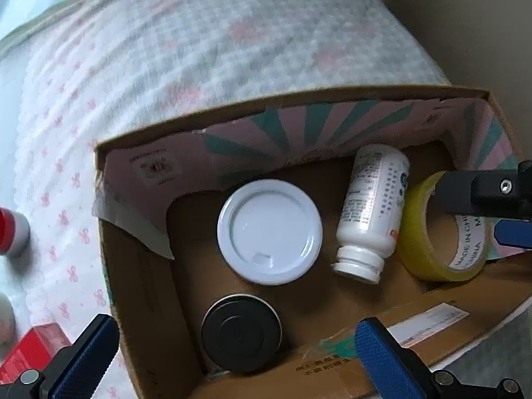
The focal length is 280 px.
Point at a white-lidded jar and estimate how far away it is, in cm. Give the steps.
Location: (269, 232)
Endpoints: (216, 232), (322, 232)
Span in the image = 322 − 216 = 106 px
Actual span ≈ 6.9 cm
Depth = focal length × actual span / span in the image = 280 × 6.9 / 106 = 18.2 cm
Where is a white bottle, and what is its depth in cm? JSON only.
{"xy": [372, 208], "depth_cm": 18.8}
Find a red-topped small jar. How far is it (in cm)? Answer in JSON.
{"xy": [4, 232], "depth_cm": 21.4}
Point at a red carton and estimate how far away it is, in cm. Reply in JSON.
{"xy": [31, 354], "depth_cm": 19.2}
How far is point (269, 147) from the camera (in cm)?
19.2
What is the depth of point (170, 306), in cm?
19.6
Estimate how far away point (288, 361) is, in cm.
18.2
